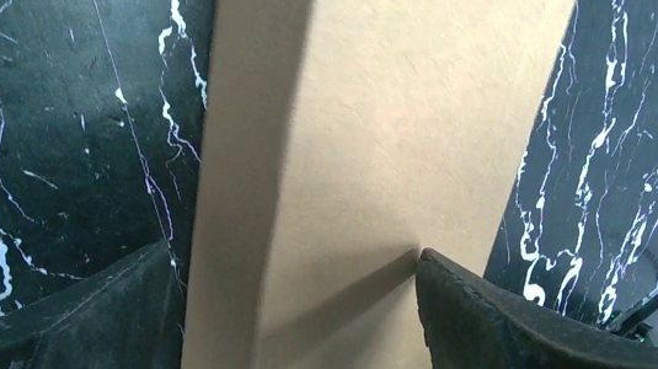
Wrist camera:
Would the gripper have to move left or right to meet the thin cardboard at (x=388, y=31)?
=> right
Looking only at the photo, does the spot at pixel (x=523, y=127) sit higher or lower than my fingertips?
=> higher
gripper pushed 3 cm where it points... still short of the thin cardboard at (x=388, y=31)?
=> no
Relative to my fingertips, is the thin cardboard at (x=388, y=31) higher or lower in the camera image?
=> higher
